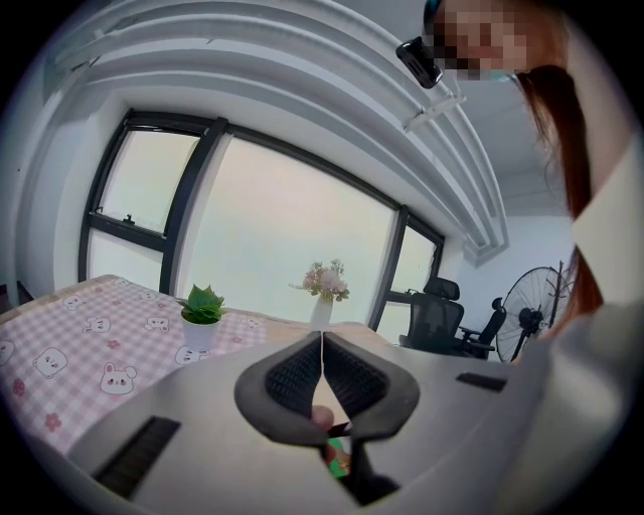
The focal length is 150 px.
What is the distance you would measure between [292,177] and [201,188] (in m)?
0.63

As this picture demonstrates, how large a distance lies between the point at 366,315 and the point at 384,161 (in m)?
1.35

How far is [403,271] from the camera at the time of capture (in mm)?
1515

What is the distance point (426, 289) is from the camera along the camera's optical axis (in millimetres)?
1219

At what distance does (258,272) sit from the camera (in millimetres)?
1010

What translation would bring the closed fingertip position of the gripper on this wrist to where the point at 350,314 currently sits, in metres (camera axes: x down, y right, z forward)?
(0.482, 0.258, 1.235)

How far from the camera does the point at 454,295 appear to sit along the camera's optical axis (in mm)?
1104

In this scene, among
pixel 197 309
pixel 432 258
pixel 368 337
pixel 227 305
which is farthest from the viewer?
pixel 432 258

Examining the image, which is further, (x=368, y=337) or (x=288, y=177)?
(x=288, y=177)

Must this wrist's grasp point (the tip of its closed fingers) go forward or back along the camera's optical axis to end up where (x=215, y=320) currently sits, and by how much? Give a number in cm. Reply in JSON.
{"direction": "forward", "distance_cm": 22.4}

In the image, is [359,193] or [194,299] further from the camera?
[359,193]

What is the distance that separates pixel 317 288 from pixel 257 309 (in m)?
0.71

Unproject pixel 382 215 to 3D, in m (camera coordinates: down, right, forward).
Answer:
(-0.398, 0.589, 1.387)

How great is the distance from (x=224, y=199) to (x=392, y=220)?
4.808ft

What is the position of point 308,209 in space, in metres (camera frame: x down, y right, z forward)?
(-0.353, -0.102, 1.105)

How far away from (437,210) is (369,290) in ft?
3.32

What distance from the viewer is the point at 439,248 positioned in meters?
1.73

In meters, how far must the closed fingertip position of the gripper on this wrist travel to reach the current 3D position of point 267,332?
0.54

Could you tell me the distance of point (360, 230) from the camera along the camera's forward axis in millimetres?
1300

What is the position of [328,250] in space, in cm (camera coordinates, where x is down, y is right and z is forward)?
(-4.6, 5.2, 119.8)

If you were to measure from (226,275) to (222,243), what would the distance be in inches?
8.39

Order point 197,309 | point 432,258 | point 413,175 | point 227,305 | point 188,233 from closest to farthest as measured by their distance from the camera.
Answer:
point 197,309 → point 188,233 → point 227,305 → point 413,175 → point 432,258

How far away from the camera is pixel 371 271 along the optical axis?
1387mm

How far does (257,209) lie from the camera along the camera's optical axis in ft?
3.18

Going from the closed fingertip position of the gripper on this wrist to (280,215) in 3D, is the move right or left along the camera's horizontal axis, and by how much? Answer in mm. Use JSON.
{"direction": "left", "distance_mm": 303}

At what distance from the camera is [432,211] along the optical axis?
1.28 metres

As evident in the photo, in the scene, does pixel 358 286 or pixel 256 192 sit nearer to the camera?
pixel 256 192
